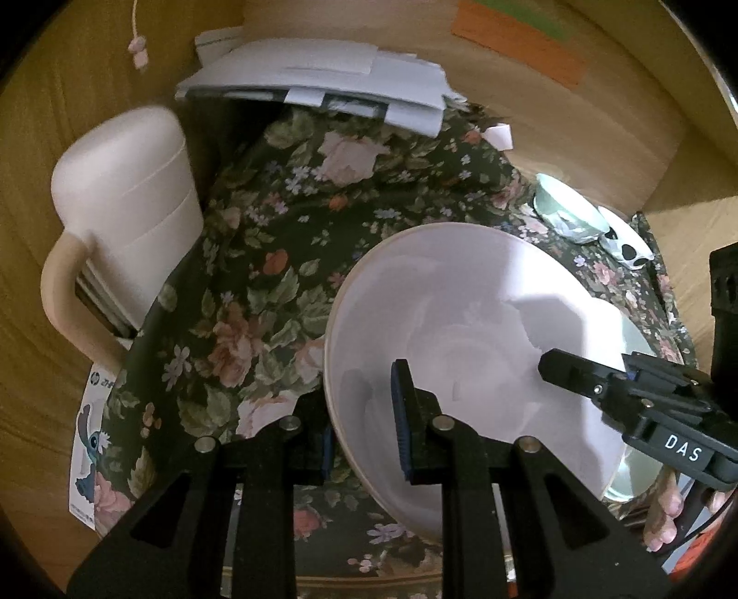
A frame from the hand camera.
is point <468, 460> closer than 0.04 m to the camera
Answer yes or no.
no
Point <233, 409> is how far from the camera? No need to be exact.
approximately 0.15 m
